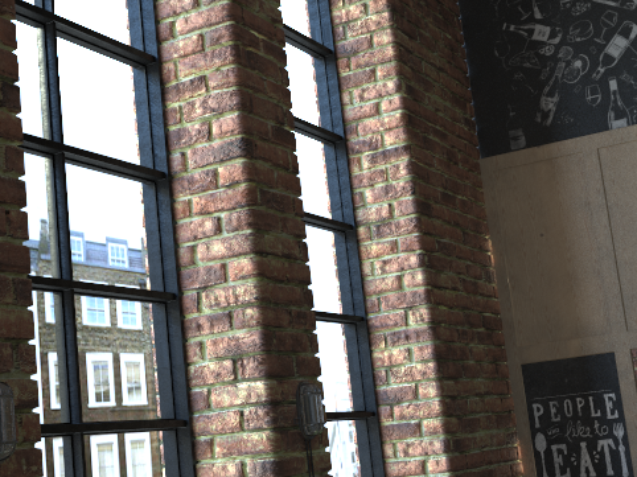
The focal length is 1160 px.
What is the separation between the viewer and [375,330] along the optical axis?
4236 millimetres

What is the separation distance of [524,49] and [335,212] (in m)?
1.27

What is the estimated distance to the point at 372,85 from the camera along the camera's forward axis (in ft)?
14.3

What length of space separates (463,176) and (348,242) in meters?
0.69

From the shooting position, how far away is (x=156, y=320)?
3.13 m

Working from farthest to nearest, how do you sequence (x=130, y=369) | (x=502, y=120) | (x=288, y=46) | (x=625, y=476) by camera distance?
(x=502, y=120) → (x=625, y=476) → (x=288, y=46) → (x=130, y=369)

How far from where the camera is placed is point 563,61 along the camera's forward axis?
16.0ft

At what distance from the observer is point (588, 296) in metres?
4.70

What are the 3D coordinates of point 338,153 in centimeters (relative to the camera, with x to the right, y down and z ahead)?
(7, -32, 437)

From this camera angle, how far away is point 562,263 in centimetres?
476

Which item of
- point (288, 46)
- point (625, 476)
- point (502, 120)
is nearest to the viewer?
point (288, 46)

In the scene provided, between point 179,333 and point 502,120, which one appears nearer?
point 179,333

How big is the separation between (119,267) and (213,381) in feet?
1.30

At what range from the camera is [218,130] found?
3.18m

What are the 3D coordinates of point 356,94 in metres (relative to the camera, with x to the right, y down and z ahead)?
(0.14, -0.54, 4.38)

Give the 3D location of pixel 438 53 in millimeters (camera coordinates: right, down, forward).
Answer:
(483, -752, 4744)

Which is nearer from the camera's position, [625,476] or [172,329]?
[172,329]

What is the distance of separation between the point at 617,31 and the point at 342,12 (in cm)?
118

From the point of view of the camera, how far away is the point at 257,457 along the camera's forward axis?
3027 millimetres

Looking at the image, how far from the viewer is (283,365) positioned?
3109 millimetres

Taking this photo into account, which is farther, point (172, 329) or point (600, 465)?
point (600, 465)

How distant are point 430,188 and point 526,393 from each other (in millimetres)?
1004

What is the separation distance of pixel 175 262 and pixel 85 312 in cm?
39
